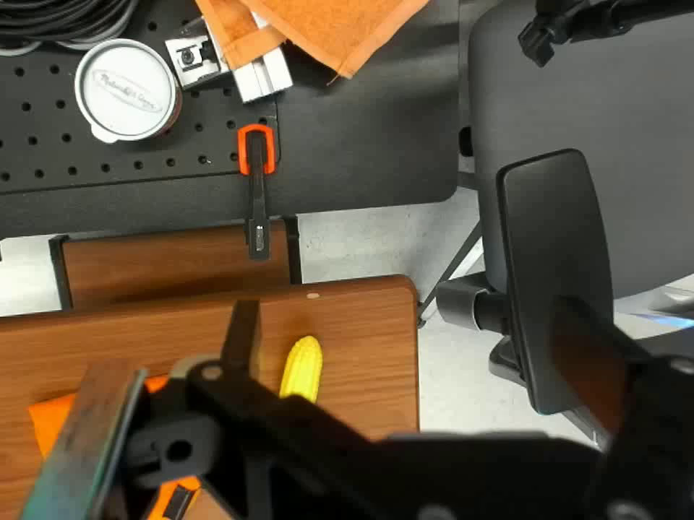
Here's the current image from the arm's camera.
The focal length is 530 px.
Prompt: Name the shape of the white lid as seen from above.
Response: Round

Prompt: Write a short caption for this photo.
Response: Robot gripper above a cluttered workspace

Prompt: Calculate the distance from the chair @ (554, 282) to pixel (637, 40). Report lengths in cm. Just the number.
Response: 32.7

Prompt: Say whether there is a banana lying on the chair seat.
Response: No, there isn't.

